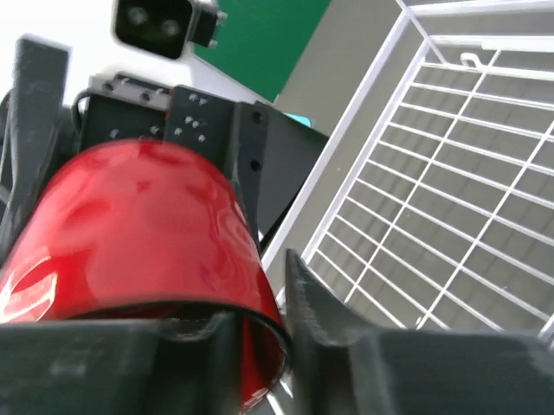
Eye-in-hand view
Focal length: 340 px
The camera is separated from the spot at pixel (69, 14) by 59.9 cm.
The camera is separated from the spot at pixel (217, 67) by 66.9 cm.
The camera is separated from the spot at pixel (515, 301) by 30.0 cm.
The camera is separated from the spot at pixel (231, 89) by 77.9 cm.
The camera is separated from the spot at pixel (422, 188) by 40.6 cm.
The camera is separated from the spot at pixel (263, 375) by 10.8 cm.
